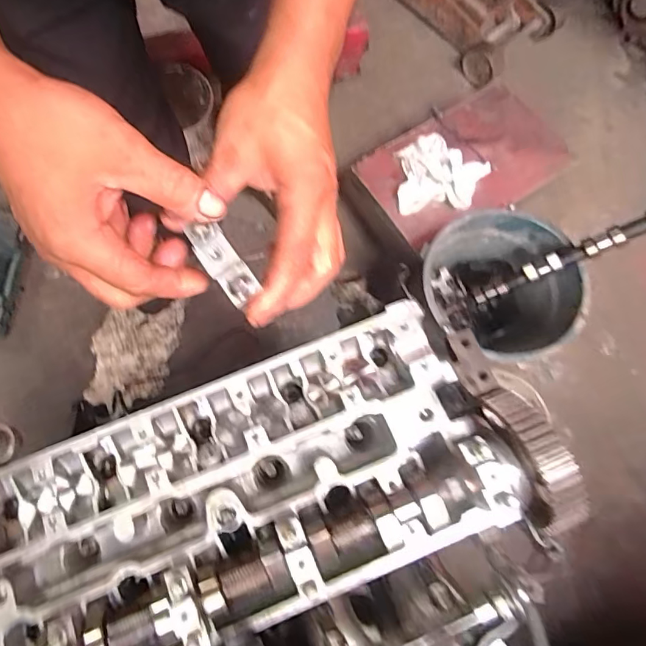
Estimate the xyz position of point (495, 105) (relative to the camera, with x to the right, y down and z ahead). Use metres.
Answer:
(0.353, -0.460, 1.031)

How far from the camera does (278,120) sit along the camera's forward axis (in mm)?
263

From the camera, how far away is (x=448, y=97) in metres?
1.20

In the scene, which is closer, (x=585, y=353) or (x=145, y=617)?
(x=145, y=617)

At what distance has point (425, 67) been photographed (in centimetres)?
121.0

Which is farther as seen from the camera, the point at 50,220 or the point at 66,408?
the point at 66,408

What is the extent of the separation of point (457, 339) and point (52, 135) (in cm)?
46.2

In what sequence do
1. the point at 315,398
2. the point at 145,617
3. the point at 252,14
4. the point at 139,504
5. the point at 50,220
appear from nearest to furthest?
the point at 50,220
the point at 145,617
the point at 139,504
the point at 315,398
the point at 252,14

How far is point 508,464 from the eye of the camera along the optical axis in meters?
0.42

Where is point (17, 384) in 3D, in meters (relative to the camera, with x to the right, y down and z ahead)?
(-0.630, 0.126, 0.928)

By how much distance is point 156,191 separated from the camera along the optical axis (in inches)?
8.91

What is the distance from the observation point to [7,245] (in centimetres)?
92.6

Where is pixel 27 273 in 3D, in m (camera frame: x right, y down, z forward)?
(-0.639, -0.107, 0.958)

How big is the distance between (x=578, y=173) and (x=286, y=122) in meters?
1.13

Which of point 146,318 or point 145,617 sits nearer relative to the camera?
point 145,617

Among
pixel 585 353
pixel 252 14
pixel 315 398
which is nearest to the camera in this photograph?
pixel 315 398

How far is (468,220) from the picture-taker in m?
0.86

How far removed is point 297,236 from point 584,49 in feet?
4.57

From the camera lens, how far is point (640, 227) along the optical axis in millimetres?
822

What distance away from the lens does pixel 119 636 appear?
1.206ft

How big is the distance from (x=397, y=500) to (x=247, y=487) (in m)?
0.14

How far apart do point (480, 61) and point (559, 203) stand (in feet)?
1.25

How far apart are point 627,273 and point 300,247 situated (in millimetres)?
1087
